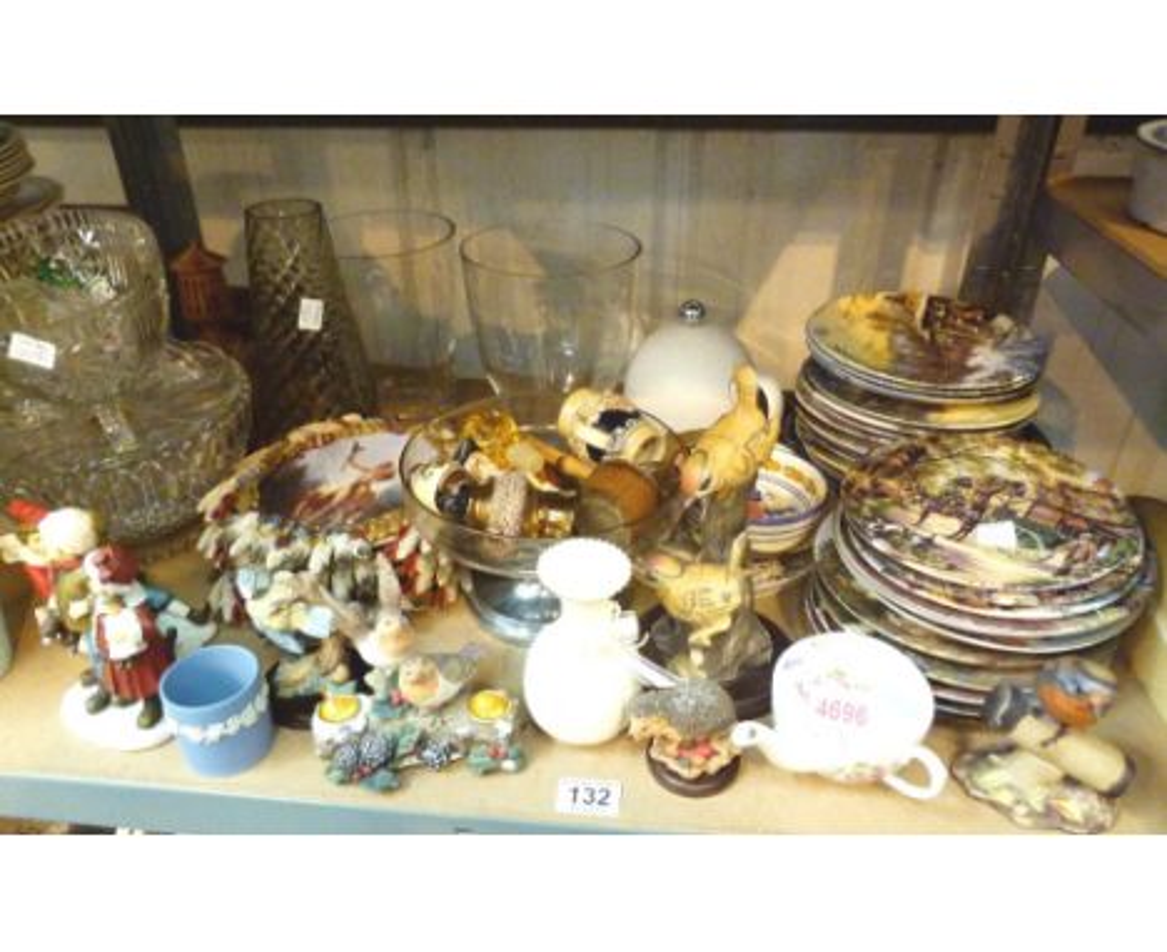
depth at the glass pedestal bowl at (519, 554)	100.2cm.
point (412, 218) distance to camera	137.7cm.
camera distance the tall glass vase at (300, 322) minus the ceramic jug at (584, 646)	28.7cm.
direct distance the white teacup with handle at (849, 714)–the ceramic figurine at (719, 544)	14.5cm.
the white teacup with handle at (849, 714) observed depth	89.7cm.
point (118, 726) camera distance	95.6cm.
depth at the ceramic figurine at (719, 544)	97.1cm.
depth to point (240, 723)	92.1cm.
